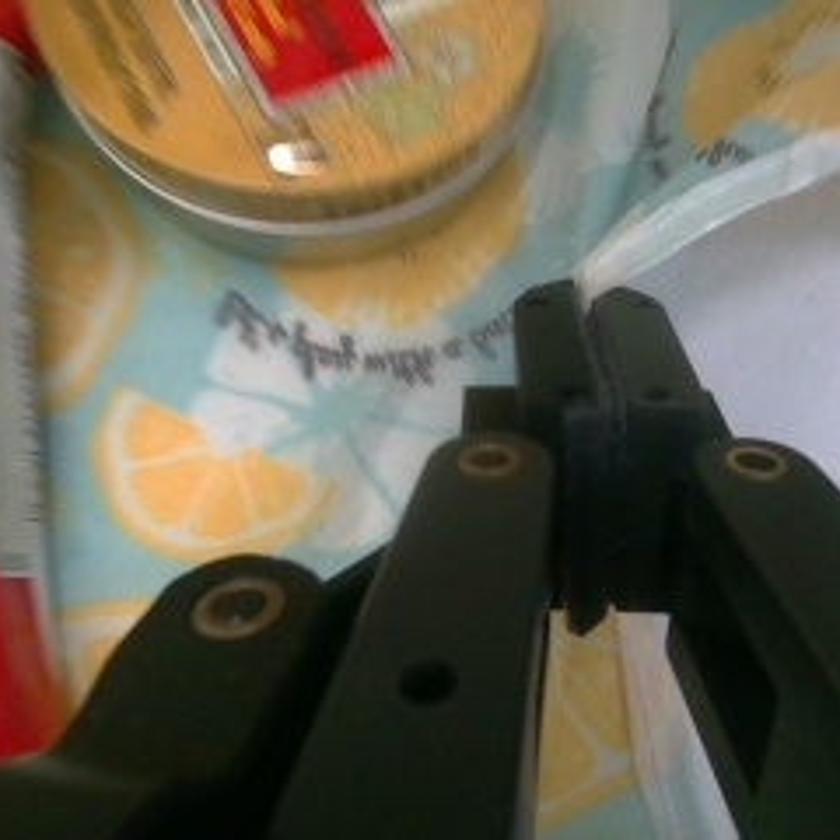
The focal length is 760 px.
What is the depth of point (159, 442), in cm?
10.8
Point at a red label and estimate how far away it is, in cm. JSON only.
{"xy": [309, 43], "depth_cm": 10.4}
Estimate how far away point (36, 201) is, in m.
0.114
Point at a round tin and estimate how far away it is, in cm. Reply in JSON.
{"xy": [309, 117], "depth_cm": 10.2}
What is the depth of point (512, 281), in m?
0.121
